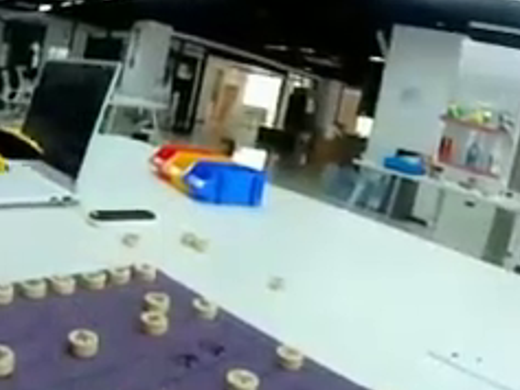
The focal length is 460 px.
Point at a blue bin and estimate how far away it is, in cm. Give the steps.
Pixel: (213, 178)
Opposite edges: (185, 178), (263, 186)
Size in the image = √((263 − 185)² + (186 − 178)²) = 78 px
Actual size ≈ 18.2 cm
Distance = focal length × actual size ÷ size in the image = 460 × 18.2 ÷ 78 = 107.3 cm
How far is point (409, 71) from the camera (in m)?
5.136
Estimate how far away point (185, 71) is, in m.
5.360
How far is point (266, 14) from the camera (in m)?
5.191
